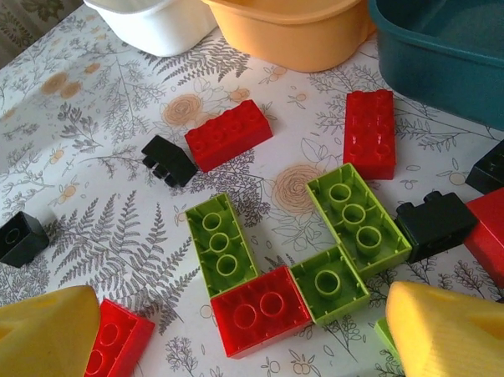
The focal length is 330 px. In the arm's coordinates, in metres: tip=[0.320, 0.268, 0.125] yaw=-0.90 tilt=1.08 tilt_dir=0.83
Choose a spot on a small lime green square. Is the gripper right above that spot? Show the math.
Small lime green square: pixel (329, 283)
Going straight down, the gripper lands at: (298, 351)
Error right in the picture ≈ 0.023 m
Error up in the picture ≈ 0.031 m
Picture right, in the arm's axes = (cos(yaw), sin(yaw)) = (cos(-0.90), sin(-0.90)) = (0.622, -0.783)
Picture up, in the arm's axes = (-sin(yaw), cos(yaw)) = (0.783, 0.622)
Move = error right × picture right + error up × picture up = 0.023 × (0.622, -0.783) + 0.031 × (0.783, 0.622) = (0.039, 0.001) m
Target = tip + move = (0.320, 0.268) + (0.039, 0.001) = (0.359, 0.269) m
Distance to move = √(0.039² + 0.001²) = 0.039 m
Lined up (within 0.02 m)? 0.039 ≥ 0.02, so no
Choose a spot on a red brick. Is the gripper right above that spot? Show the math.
Red brick: pixel (259, 310)
Going straight down, the gripper lands at: (298, 351)
Error right in the picture ≈ -0.017 m
Error up in the picture ≈ 0.019 m
Picture right, in the arm's axes = (cos(yaw), sin(yaw)) = (cos(-0.90), sin(-0.90)) = (0.622, -0.783)
Picture up, in the arm's axes = (-sin(yaw), cos(yaw)) = (0.783, 0.622)
Move = error right × picture right + error up × picture up = -0.017 × (0.622, -0.783) + 0.019 × (0.783, 0.622) = (0.004, 0.025) m
Target = tip + move = (0.320, 0.268) + (0.004, 0.025) = (0.324, 0.293) m
Distance to move = √(0.004² + 0.025²) = 0.025 m
Lined up (within 0.02 m)? 0.025 ≥ 0.02, so no
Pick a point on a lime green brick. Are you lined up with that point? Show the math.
Lime green brick: pixel (221, 243)
Going straight down, the gripper lands at: (298, 351)
Error right in the picture ≈ -0.041 m
Error up in the picture ≈ 0.063 m
Picture right, in the arm's axes = (cos(yaw), sin(yaw)) = (cos(-0.90), sin(-0.90)) = (0.622, -0.783)
Picture up, in the arm's axes = (-sin(yaw), cos(yaw)) = (0.783, 0.622)
Move = error right × picture right + error up × picture up = -0.041 × (0.622, -0.783) + 0.063 × (0.783, 0.622) = (0.024, 0.071) m
Target = tip + move = (0.320, 0.268) + (0.024, 0.071) = (0.344, 0.339) m
Distance to move = √(0.024² + 0.071²) = 0.075 m
Lined up (within 0.02 m)? 0.075 ≥ 0.02, so no
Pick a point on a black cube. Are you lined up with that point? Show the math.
Black cube: pixel (21, 238)
Going straight down, the gripper lands at: (298, 351)
Error right in the picture ≈ -0.209 m
Error up in the picture ≈ 0.088 m
Picture right, in the arm's axes = (cos(yaw), sin(yaw)) = (cos(-0.90), sin(-0.90)) = (0.622, -0.783)
Picture up, in the arm's axes = (-sin(yaw), cos(yaw)) = (0.783, 0.622)
Move = error right × picture right + error up × picture up = -0.209 × (0.622, -0.783) + 0.088 × (0.783, 0.622) = (-0.061, 0.218) m
Target = tip + move = (0.320, 0.268) + (-0.061, 0.218) = (0.259, 0.486) m
Distance to move = √((-0.061)² + 0.218²) = 0.226 m
Lined up (within 0.02 m)? 0.226 ≥ 0.02, so no
